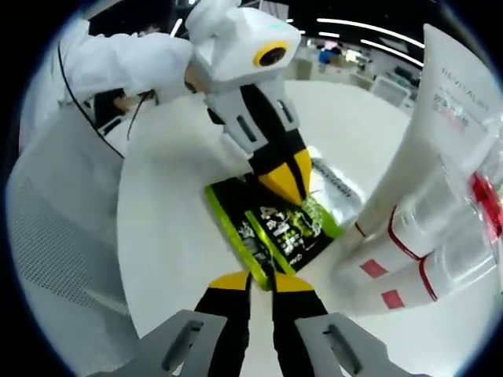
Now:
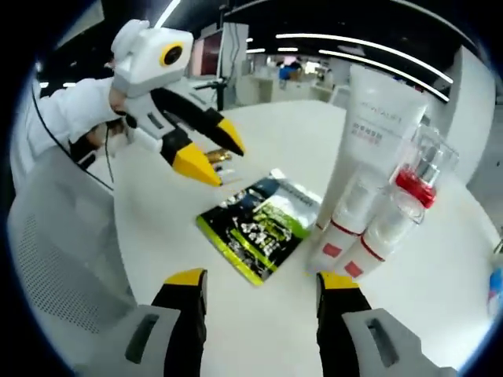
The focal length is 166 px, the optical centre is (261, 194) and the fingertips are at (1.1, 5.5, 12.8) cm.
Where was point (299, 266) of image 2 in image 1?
[322, 277]
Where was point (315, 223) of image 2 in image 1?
[354, 222]
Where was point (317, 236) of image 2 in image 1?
[354, 241]
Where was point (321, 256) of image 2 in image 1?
[355, 271]
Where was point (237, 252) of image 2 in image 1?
[249, 242]
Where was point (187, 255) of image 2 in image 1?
[186, 234]
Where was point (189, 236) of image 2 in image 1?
[191, 209]
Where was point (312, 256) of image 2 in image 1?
[342, 267]
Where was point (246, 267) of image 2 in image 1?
[256, 263]
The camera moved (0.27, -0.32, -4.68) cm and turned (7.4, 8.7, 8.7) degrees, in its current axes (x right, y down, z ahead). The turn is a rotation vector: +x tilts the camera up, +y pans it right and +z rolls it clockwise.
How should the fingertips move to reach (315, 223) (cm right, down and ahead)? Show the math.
Match in image 1: (354, 222)
Lens distortion: too large to triangulate
Depth by eye: about 17.6 cm
Right of the camera: about 6.0 cm
Down from the camera: about 3.2 cm
Offset = (right, down, depth) - fingertips = (6.0, 3.2, 17.6) - (1.1, 5.5, 12.8) = (4.9, -2.3, 4.8) cm
Is that point where the fingertips would close? no
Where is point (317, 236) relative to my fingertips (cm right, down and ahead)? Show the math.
Match in image 1: (354, 241)
Lens distortion: too large to triangulate
Depth by eye: about 17.6 cm
Right of the camera: about 6.4 cm
Down from the camera: about 4.7 cm
Offset = (right, down, depth) - fingertips = (6.4, 4.7, 17.6) - (1.1, 5.5, 12.8) = (5.3, -0.8, 4.8) cm
Is that point where the fingertips would close? no
